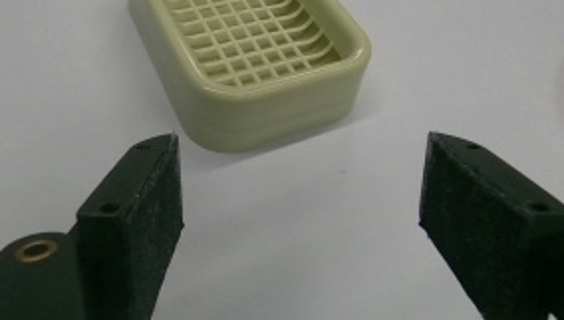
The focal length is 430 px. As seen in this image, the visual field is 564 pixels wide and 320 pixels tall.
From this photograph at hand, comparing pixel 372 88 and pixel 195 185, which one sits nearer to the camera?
pixel 195 185

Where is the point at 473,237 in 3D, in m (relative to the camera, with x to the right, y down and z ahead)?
(0.037, 0.015, 0.085)

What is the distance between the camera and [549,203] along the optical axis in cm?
7.4

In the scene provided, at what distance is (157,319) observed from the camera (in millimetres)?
143

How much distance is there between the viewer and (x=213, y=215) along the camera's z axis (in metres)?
0.167

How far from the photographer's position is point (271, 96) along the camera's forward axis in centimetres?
16.7

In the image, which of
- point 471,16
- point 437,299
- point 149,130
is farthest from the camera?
point 471,16

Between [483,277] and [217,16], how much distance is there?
170mm

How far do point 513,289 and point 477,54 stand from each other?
207mm

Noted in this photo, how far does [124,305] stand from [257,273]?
0.090 meters

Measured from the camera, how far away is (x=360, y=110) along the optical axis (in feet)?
0.692

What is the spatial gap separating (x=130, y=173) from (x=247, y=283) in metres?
0.085

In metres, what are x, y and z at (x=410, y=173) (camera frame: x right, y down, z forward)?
(0.056, 0.006, 0.194)

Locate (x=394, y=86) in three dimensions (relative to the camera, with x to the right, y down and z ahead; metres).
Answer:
(0.058, -0.038, 0.224)

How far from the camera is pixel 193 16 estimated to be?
0.688 ft

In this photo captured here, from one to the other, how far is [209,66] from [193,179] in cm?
5.1

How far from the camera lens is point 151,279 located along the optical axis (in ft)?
0.262

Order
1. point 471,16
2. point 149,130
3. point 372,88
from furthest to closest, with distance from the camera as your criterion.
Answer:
1. point 471,16
2. point 372,88
3. point 149,130

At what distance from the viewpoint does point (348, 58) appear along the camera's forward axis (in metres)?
0.184

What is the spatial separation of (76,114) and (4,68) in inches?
1.78

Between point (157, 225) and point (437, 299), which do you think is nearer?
point (157, 225)

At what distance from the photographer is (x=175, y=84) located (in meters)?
0.179

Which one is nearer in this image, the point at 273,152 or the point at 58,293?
the point at 58,293
